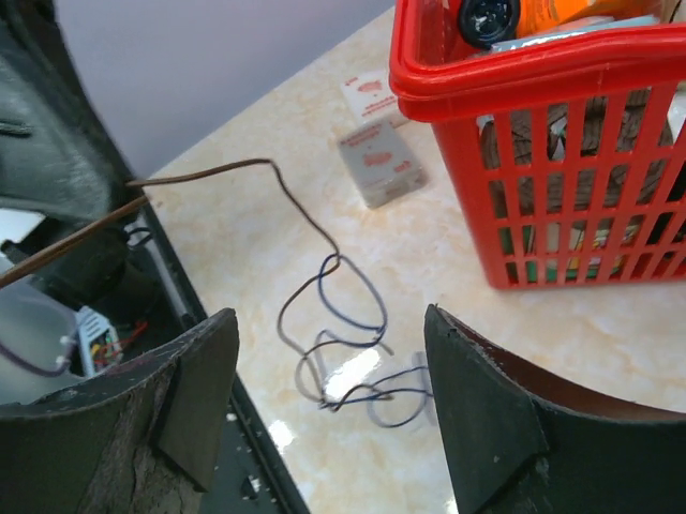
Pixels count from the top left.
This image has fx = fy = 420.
Lateral shift needed to align the end effector with the red basket seen at (625, 240) in millimetres? Return JSON. Positive means right.
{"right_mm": 192}
Camera distance of the red basket seen at (625, 240) in millimetres? Return JSON.
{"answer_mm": 276}
